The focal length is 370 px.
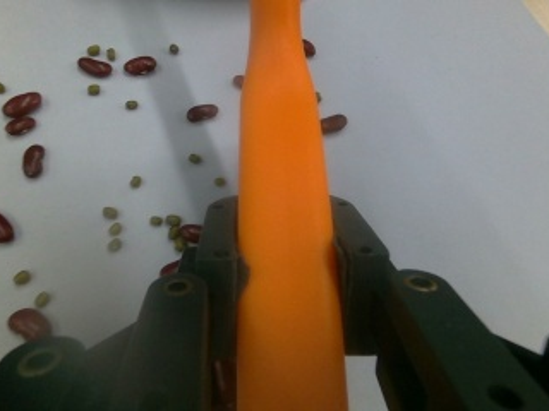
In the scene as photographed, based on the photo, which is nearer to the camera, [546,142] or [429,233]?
[429,233]

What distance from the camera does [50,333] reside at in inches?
4.66

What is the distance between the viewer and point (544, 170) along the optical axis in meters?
0.21

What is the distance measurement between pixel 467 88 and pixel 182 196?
181 mm

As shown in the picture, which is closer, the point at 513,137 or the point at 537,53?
the point at 513,137

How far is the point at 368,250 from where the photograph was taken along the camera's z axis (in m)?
0.08

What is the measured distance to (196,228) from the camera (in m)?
0.14

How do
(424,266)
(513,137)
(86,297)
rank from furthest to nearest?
(513,137)
(424,266)
(86,297)

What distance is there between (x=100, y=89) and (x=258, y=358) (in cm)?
14.4

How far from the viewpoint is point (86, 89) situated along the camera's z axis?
161 mm

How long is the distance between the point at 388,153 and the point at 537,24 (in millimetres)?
185

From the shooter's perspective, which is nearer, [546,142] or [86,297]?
[86,297]

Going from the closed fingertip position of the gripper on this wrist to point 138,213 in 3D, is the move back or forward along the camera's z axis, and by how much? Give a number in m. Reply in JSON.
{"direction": "forward", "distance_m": 0.031}

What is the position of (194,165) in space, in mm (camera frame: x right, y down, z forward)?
(-35, -17, 159)

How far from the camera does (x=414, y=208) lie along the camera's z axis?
180 mm

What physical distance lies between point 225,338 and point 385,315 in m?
0.03

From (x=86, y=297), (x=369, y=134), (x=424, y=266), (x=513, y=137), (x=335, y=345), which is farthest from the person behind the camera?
(x=513, y=137)

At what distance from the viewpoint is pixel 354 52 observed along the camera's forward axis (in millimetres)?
216

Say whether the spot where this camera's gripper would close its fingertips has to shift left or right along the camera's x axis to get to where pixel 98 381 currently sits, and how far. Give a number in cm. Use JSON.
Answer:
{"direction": "left", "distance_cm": 2.7}

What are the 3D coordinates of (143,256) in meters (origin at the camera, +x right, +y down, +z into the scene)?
(-0.050, 0.019, 0.137)

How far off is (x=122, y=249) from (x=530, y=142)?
0.22m

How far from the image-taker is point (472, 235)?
0.598 ft

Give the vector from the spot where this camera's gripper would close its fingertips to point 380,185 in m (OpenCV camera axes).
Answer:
(0.050, -0.018, 0.068)

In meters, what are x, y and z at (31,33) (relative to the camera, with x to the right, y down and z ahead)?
(-0.114, -0.081, 0.165)

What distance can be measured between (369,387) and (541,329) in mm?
87

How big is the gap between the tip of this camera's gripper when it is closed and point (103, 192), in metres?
0.08

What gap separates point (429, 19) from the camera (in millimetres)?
247
